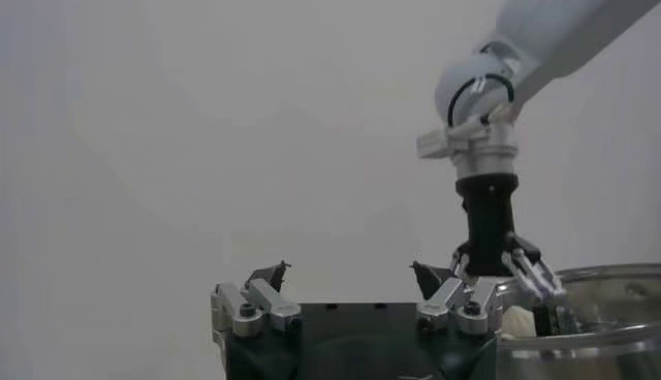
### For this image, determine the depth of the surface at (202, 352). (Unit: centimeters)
about 59.8 centimeters

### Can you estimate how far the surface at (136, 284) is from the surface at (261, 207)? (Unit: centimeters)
about 25.3 centimeters

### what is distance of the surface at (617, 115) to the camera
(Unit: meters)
about 0.770 meters

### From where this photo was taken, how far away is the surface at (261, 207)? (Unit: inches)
about 24.4 inches

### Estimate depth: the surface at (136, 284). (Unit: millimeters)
about 588 millimeters

